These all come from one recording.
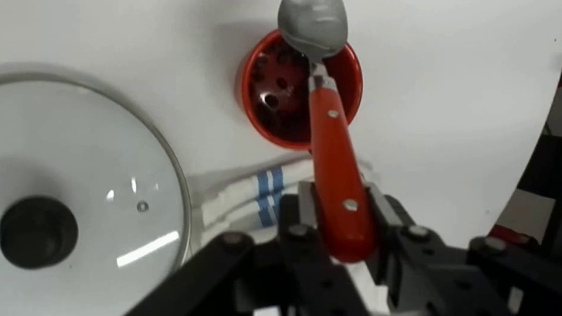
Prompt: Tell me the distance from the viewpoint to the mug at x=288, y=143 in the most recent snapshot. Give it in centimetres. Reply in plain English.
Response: The range from the camera to the mug at x=288, y=143 in the most recent snapshot is 34.6 cm.

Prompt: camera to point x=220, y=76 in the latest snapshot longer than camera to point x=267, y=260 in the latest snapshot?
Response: yes

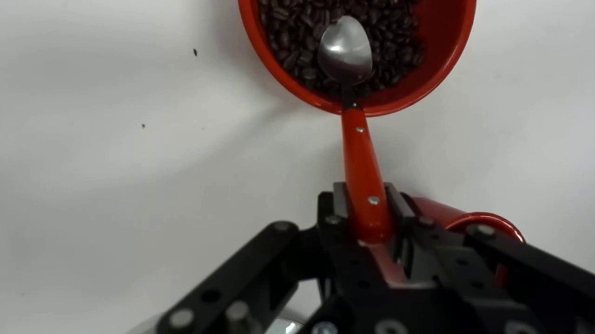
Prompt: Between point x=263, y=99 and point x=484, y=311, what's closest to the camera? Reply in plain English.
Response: Between point x=263, y=99 and point x=484, y=311, the one closer to the camera is point x=484, y=311.

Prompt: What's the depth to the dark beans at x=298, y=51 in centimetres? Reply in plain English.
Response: The dark beans at x=298, y=51 lies at roughly 23.4 cm from the camera.

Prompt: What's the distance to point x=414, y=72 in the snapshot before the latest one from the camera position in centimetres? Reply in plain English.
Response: Relative to the camera, point x=414, y=72 in the snapshot before the latest one sits at a depth of 43.1 cm.

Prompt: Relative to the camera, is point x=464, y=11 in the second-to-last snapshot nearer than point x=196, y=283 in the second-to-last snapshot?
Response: no

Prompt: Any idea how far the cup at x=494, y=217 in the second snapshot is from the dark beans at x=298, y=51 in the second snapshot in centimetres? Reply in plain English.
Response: The Euclidean distance from the cup at x=494, y=217 in the second snapshot to the dark beans at x=298, y=51 in the second snapshot measures 17.8 cm.

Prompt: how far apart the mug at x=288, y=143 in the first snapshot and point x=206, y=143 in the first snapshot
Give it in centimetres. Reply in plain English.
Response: The estimated distance from point x=206, y=143 in the first snapshot to the mug at x=288, y=143 in the first snapshot is 8.7 cm.

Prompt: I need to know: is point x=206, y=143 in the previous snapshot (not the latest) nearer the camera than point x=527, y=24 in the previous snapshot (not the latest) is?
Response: yes

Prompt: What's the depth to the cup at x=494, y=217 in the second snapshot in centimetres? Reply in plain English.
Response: The camera is separated from the cup at x=494, y=217 in the second snapshot by 23.6 cm.

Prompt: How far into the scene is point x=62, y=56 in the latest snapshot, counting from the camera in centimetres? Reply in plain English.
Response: The distance between the lens and point x=62, y=56 in the latest snapshot is 23.8 cm.

